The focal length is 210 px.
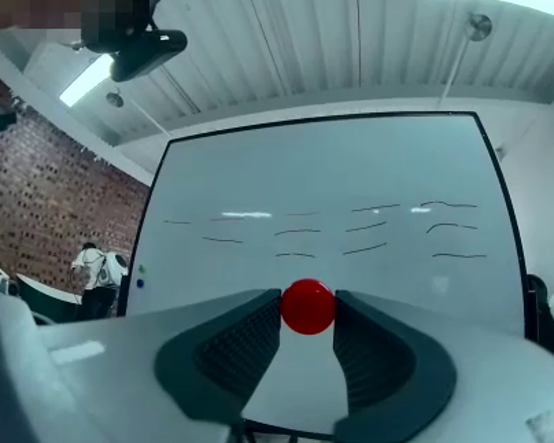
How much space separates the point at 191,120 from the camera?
237.1cm

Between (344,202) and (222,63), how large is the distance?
1.922 m

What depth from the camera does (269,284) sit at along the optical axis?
0.538 meters

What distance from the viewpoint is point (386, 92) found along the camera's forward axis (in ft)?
4.930

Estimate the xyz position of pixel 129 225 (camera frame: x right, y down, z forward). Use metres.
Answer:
(-2.826, 0.150, 3.659)

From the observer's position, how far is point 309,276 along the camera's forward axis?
51.0 cm

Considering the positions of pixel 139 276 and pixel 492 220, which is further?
pixel 139 276

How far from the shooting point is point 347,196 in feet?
1.751

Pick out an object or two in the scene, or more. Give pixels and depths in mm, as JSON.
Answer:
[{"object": "whiteboard", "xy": [332, 203], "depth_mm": 544}, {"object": "round red magnet", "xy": [309, 309], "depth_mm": 101}]

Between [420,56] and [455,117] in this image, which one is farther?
[420,56]

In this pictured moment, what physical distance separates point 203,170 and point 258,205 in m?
0.292

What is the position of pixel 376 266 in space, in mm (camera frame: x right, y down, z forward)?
(232, 113, 458)

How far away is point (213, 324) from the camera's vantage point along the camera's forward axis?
0.072m

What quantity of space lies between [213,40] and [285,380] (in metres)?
2.211

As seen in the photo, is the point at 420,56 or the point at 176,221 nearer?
the point at 176,221

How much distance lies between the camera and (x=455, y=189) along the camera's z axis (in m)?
0.426

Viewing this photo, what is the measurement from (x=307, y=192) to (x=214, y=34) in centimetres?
177.2

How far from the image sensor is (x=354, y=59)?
134.5cm
